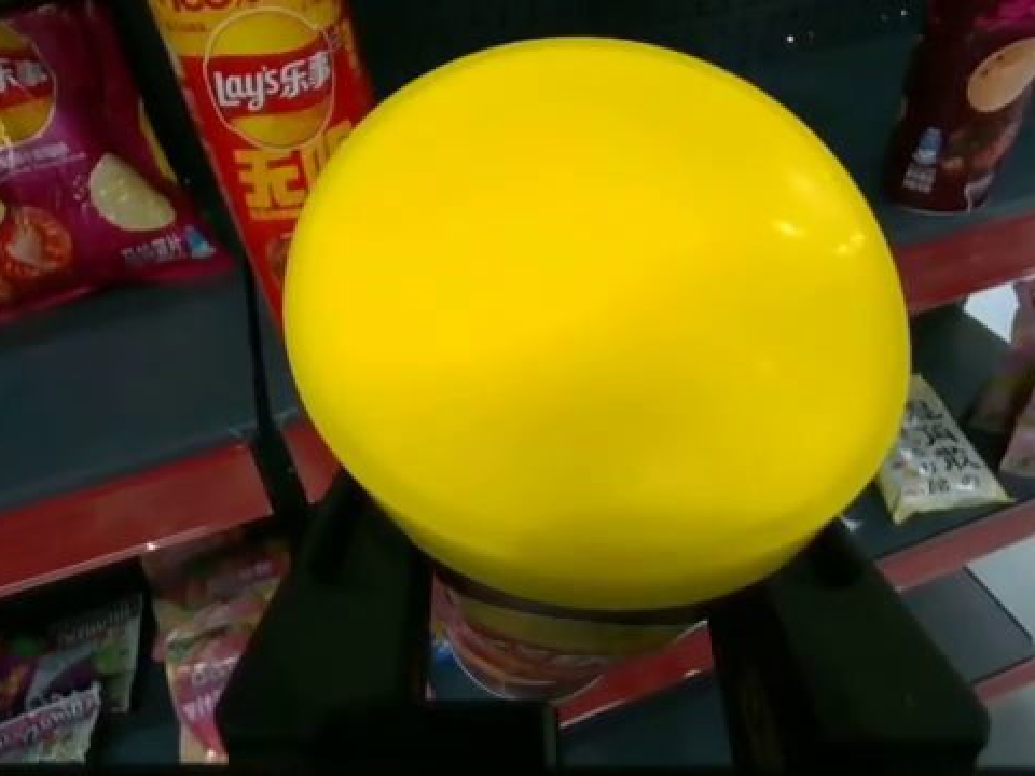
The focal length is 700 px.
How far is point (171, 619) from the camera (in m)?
0.693
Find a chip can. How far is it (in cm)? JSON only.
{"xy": [261, 52], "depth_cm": 24.0}
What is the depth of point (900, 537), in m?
0.725
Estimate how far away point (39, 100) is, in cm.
39.7
